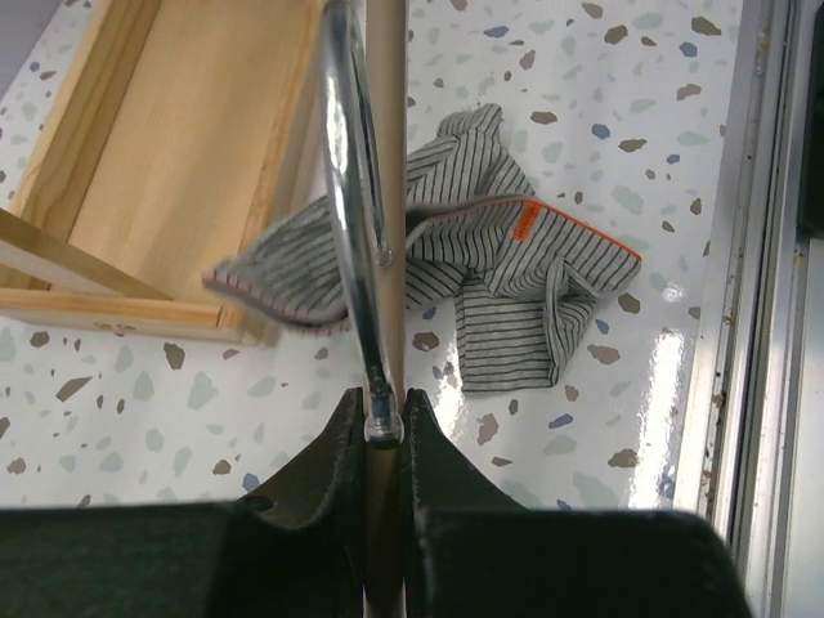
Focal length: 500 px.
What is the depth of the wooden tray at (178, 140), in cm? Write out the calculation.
Physical size ≈ 24.0 cm
Edges: (35, 150), (311, 173)
Apparent size = √((311 - 35)² + (173 - 150)²) = 277 px
Depth = focal length × physical size / apparent size = 500 × 24.0 / 277 = 43.3 cm
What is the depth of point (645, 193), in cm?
36.1
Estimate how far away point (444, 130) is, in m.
0.396
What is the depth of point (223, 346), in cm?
38.5
